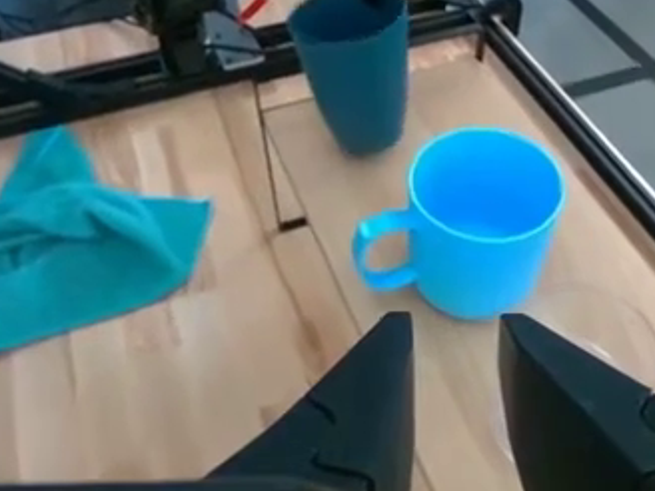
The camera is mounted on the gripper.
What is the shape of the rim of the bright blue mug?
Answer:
Round
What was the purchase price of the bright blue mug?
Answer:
The price of the mug cannot be determined from the photo.
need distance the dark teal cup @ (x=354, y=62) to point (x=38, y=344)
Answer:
37.6 cm
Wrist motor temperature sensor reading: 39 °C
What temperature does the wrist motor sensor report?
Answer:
39 °C
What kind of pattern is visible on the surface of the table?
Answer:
A wood-grain pattern
